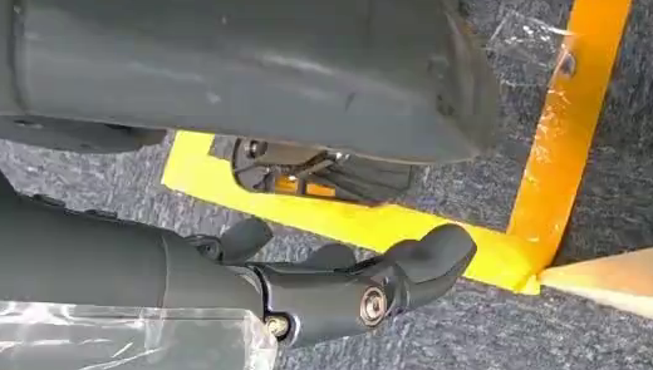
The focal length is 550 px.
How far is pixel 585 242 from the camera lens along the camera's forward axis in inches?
23.11

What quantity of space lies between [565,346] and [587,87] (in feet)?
0.93

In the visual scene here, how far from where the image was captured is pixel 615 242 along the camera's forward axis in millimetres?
576

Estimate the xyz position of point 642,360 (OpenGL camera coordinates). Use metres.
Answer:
(0.318, -0.177, -0.553)

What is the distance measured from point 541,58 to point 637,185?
174mm

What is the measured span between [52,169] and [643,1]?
827mm

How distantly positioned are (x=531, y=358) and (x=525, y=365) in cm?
1.0

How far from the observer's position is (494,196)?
2.041 ft

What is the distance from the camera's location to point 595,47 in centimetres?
60.3

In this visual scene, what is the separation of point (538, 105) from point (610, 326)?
0.25m

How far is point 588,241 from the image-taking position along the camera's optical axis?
58.6 cm

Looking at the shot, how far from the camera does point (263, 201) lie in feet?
2.33

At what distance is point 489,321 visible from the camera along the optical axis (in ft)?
1.97

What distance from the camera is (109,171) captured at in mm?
792

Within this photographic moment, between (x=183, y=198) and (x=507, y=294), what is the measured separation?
1.422 feet

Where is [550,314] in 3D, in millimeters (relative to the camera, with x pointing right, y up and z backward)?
(239, -138, -584)

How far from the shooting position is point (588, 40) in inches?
23.87

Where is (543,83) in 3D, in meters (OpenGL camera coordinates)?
(0.248, 0.117, -0.618)
